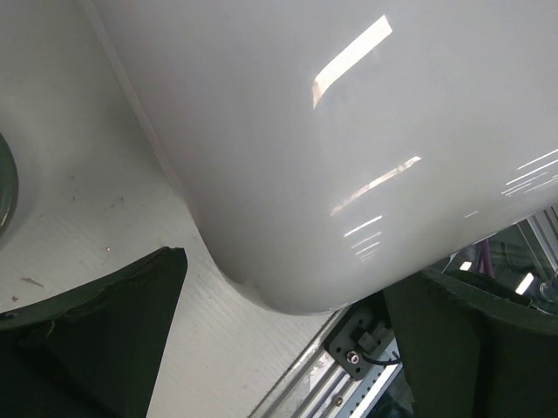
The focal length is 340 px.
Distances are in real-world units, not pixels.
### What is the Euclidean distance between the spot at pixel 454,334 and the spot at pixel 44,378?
approx. 9.1 cm

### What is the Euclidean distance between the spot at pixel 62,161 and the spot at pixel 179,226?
approx. 10.3 cm

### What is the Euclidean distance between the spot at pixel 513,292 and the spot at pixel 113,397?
approx. 30.7 cm

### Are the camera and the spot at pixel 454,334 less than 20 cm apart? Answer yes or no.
yes

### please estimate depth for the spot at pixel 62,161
approx. 26.2 cm

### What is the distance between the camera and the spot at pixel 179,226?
approx. 30.1 cm

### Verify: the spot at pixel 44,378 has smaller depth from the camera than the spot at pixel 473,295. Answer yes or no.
yes

